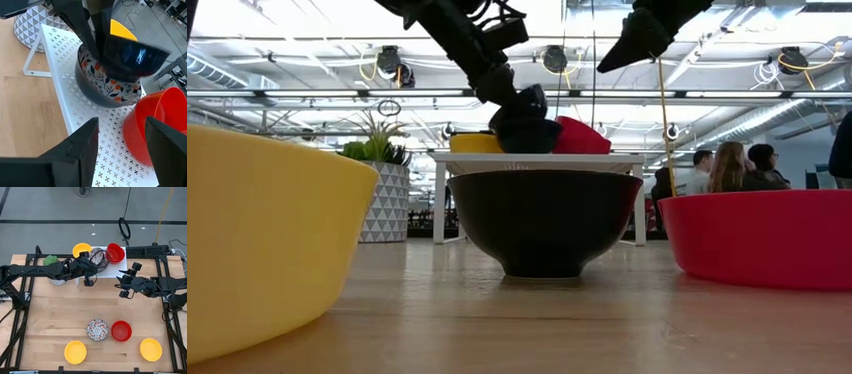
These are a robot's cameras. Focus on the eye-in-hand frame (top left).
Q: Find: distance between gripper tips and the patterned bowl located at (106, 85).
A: Something like 107 mm.
